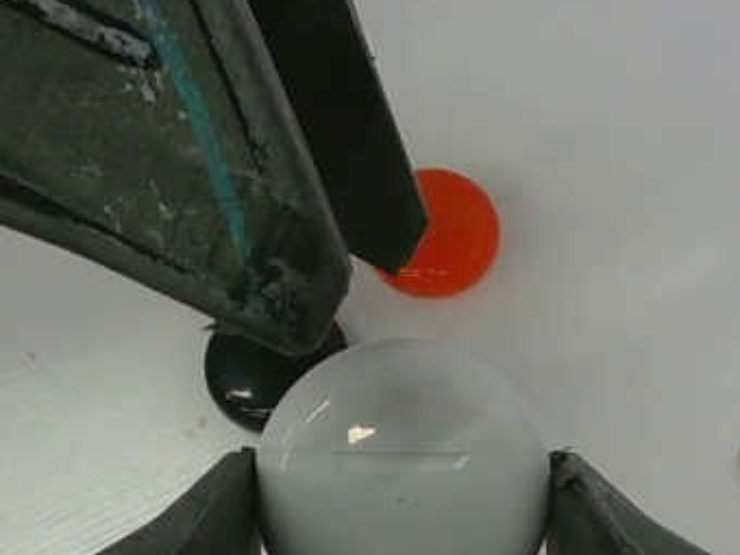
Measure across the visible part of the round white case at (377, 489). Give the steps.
Physical size ≈ 4.6 cm
Endpoints: (260, 489), (549, 489)
Size in pixels = 549 − 260 = 289 px
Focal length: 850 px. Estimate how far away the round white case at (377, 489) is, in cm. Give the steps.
Depth = focal length × physical size / size in pixels = 850 × 4.6 / 289 = 13.5 cm
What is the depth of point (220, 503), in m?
0.115
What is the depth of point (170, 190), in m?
0.095
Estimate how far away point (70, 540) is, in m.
0.279
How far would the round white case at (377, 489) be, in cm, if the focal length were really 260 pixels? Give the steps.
Depth = focal length × physical size / size in pixels = 260 × 4.6 / 289 = 4.1 cm
